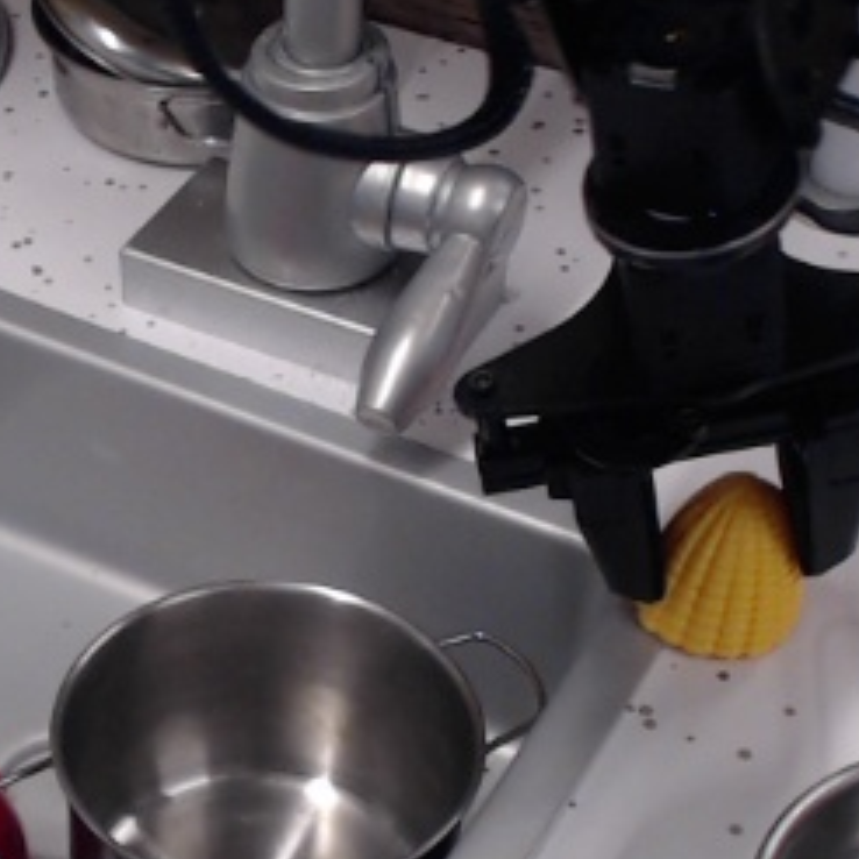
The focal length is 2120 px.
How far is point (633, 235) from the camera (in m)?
0.390
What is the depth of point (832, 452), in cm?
43.6
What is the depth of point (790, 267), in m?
0.440
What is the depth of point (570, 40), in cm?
38.2
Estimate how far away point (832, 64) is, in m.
0.379
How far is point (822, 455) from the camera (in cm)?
43.6
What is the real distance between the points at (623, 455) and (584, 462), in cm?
0.9
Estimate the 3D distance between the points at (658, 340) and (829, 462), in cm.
5.1
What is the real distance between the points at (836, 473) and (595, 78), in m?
0.110
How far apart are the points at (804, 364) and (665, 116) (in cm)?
7.1
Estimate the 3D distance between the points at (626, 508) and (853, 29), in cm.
10.9
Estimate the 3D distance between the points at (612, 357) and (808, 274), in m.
0.044
